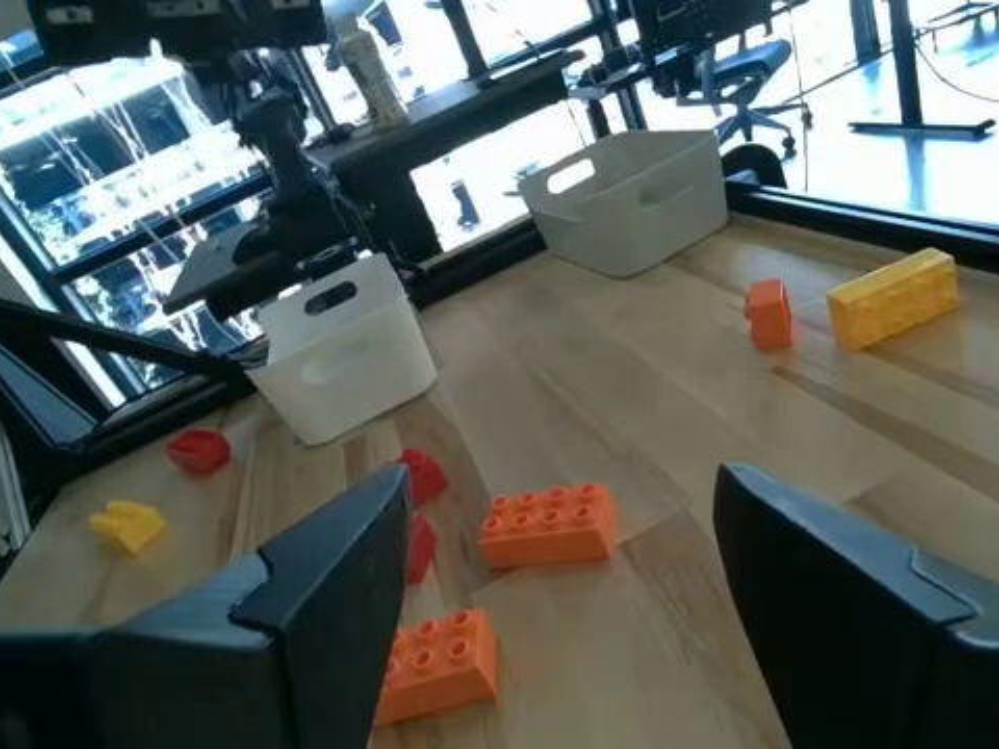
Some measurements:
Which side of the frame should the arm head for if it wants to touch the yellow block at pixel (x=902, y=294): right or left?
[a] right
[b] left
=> a
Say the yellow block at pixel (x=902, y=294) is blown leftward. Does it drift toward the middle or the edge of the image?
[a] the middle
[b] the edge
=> a
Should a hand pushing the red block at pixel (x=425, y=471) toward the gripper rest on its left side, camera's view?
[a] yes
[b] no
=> a
